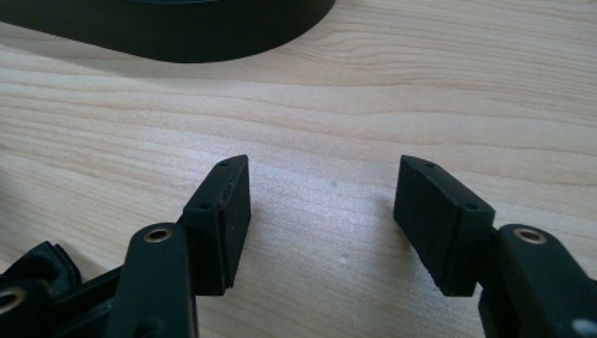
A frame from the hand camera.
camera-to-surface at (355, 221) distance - 4.3 inches
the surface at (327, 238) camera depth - 4.1 inches
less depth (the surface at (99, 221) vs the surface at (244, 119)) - the surface at (99, 221)
